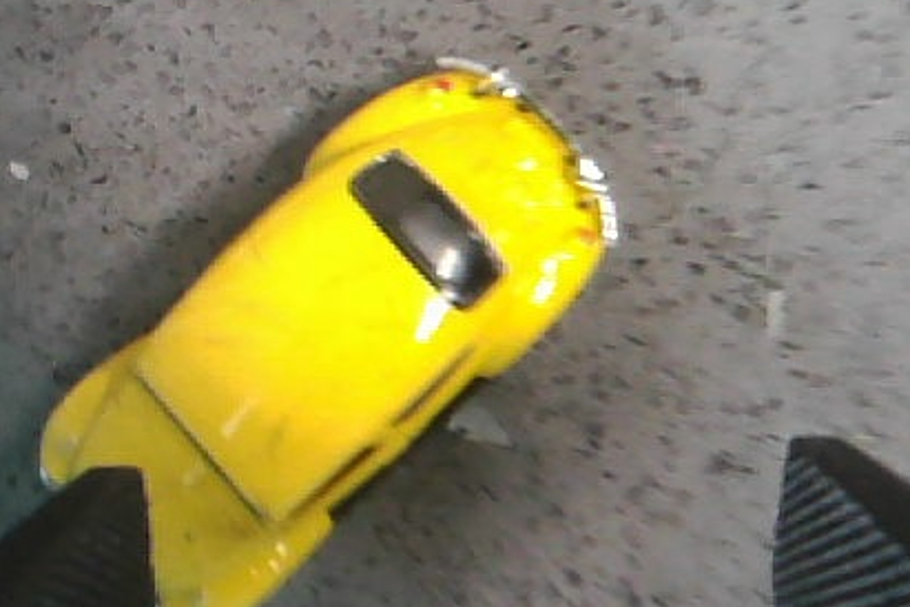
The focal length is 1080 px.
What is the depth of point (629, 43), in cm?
19.6
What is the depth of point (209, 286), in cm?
17.4
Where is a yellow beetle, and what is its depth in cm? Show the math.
Location: (443, 224)
Edges: (235, 241), (422, 430)
Size in pixels = sqrt((422 - 235)^2 + (430 - 241)^2) = 266 px
Actual size: about 4.3 cm
Distance from the camera = focal length * actual size / size in pixels = 1080 * 4.3 / 266 = 17.5 cm
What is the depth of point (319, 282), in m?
0.166
